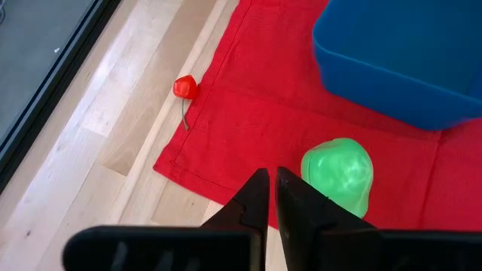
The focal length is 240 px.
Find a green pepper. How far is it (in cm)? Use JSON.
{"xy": [339, 173], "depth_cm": 16.0}
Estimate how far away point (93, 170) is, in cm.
25.0
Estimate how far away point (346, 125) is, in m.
0.210
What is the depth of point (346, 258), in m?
0.039
